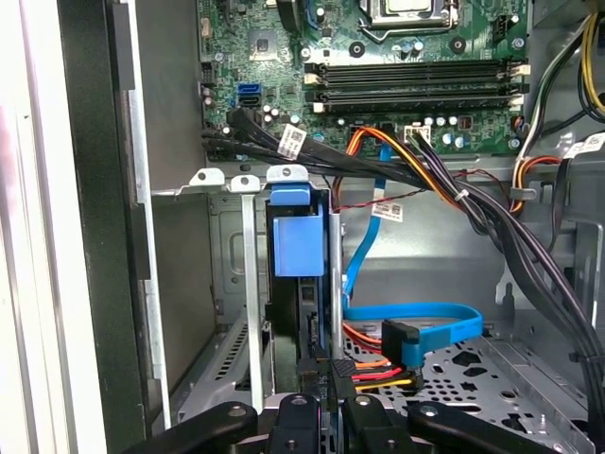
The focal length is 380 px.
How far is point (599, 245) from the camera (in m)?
0.210
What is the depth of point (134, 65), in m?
0.145
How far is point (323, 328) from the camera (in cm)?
17.4
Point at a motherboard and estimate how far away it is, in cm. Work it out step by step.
Location: (438, 68)
Edges: (201, 77), (524, 77)
Size in pixels = 524 - 201 = 323 px
Actual size ~ 23.9 cm
Distance = focal length * actual size / size in pixels = 380 * 23.9 / 323 = 28.1 cm
